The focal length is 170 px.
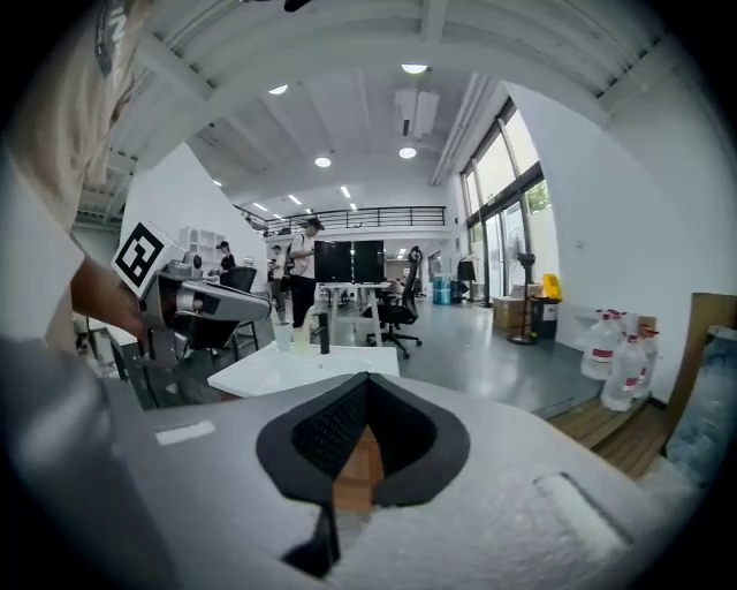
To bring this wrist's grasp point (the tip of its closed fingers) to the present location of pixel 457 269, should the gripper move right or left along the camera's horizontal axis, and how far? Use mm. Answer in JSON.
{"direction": "right", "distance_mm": 2647}

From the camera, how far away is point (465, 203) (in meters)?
4.86

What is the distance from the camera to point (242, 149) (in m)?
4.29

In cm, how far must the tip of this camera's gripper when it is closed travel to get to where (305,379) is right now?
51.0

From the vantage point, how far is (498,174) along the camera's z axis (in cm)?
305.9

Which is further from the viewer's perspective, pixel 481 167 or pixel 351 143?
pixel 351 143

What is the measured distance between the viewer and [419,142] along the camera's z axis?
14.823 ft

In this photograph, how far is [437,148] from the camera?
4595mm

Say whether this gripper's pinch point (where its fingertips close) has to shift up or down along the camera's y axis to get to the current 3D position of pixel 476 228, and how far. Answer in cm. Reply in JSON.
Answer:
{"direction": "up", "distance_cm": 184.2}

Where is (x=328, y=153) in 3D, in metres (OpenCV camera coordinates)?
(-1.464, -4.975, 5.347)

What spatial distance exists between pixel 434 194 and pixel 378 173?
92.61 inches

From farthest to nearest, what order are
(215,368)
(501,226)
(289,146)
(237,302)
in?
(289,146), (501,226), (215,368), (237,302)

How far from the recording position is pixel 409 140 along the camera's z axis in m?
4.55

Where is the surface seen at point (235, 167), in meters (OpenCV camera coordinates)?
(-5.231, -4.804, 5.003)

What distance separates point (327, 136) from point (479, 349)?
688.4 cm

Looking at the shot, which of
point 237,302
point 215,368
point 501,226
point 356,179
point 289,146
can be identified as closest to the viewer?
point 237,302

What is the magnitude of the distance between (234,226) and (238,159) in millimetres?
3568

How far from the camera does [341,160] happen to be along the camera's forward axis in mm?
5603

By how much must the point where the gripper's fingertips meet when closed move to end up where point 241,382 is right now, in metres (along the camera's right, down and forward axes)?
(-0.393, 0.235, 0.332)

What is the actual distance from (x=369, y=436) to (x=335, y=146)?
7.19 m

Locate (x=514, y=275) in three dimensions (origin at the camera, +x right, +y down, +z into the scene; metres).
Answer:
(3.031, -0.294, 3.025)

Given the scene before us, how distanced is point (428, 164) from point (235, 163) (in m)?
7.37

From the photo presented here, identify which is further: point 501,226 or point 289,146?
point 289,146

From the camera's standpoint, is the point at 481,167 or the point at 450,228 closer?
the point at 481,167

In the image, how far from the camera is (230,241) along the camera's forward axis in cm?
363.5

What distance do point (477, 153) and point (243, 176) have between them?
8.52m

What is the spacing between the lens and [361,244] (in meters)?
1.84
